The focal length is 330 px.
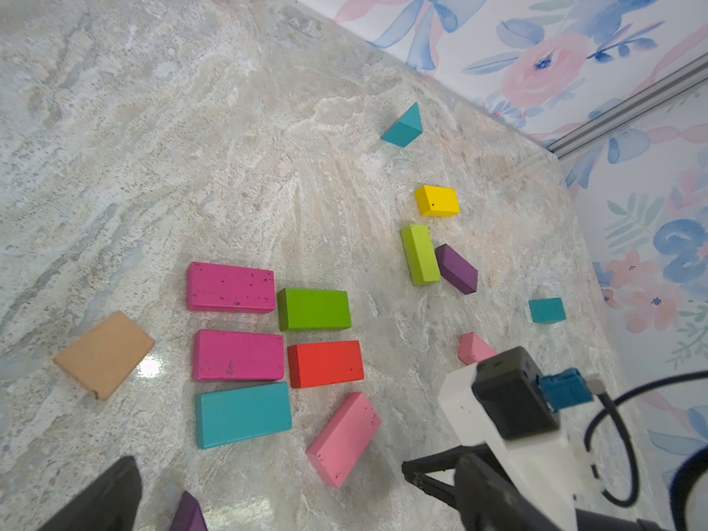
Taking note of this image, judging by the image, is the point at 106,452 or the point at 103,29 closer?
the point at 106,452

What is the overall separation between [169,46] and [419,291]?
1.026 feet

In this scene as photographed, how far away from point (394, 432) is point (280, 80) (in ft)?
1.07

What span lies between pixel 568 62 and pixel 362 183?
47.6 cm

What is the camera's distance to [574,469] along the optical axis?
19.6cm

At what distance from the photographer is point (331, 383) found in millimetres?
248

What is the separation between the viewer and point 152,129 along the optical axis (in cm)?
22.6

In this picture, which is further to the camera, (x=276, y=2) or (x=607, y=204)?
(x=607, y=204)

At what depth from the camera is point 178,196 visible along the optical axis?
0.736ft

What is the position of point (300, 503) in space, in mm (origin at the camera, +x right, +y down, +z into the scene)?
(-37, 154, 217)

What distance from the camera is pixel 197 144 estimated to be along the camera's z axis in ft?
0.81

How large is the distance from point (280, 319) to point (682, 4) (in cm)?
71.5

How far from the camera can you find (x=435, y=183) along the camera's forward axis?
1.487 feet

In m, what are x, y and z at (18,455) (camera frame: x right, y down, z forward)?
(-0.163, 0.087, 0.133)

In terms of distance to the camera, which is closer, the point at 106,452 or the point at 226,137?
the point at 106,452

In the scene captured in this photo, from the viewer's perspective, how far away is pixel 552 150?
81.6 centimetres

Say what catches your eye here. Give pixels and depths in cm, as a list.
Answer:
- tan block [105,353]: 14.8 cm

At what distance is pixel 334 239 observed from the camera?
0.31m
